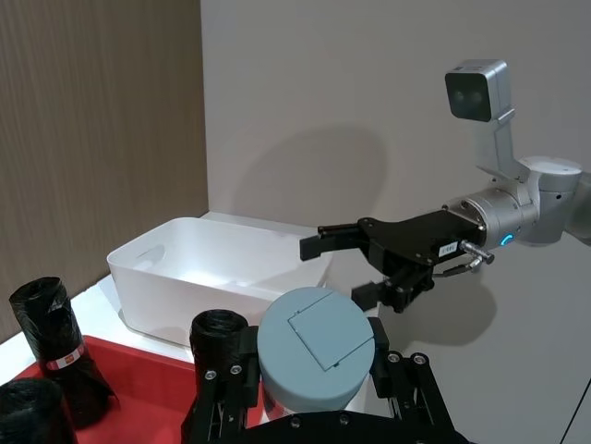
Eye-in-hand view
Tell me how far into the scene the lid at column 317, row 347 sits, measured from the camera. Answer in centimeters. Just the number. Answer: 15.0
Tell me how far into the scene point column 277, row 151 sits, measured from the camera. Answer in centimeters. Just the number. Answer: 88.4
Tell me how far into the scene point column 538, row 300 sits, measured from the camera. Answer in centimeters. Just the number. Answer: 84.6
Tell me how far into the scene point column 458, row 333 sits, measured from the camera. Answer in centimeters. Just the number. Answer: 93.0
